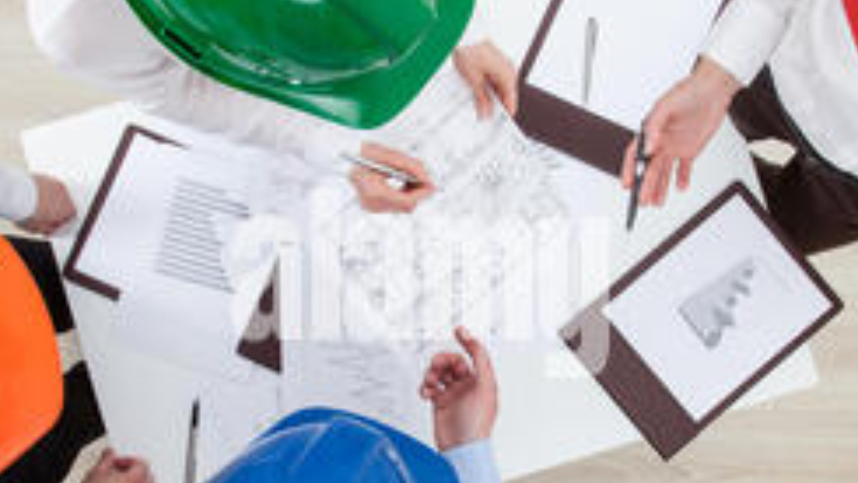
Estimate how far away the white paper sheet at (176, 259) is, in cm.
132.2
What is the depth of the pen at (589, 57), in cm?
134.0
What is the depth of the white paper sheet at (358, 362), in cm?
132.0
